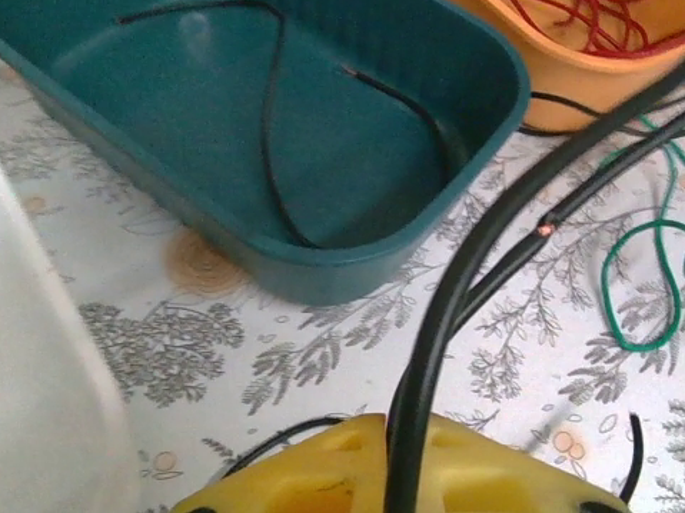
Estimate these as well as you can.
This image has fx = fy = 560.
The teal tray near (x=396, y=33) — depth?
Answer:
roughly 292 millimeters
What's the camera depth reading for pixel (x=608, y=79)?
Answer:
roughly 265 millimeters
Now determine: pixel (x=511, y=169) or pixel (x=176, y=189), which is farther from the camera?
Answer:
pixel (x=511, y=169)
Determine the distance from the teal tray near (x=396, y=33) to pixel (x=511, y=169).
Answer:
roughly 96 millimeters
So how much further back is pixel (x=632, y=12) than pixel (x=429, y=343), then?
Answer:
roughly 287 millimeters
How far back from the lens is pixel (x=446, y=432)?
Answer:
roughly 83 millimeters
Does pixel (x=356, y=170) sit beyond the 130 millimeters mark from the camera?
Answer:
yes
